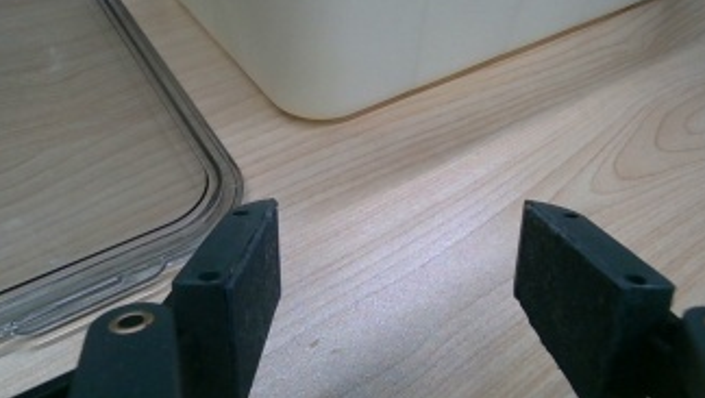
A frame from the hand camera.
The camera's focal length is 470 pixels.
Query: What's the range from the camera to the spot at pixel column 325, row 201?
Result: ~17 cm.
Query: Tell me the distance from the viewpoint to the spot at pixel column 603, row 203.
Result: ~17 cm.
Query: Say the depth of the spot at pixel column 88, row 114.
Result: ~20 cm.
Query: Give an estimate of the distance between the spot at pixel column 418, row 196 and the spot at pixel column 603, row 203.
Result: ~7 cm.
